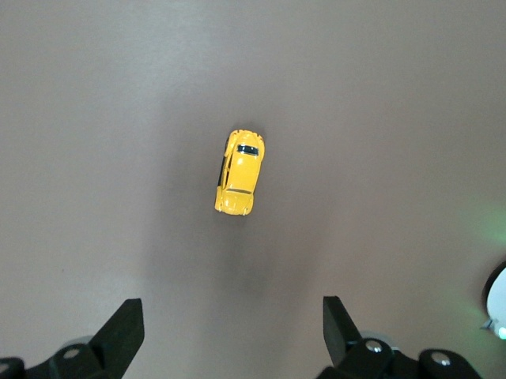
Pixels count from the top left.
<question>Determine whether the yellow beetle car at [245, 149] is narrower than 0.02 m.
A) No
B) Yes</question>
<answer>A)</answer>
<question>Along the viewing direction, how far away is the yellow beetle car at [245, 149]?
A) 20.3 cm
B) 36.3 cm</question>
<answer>B)</answer>
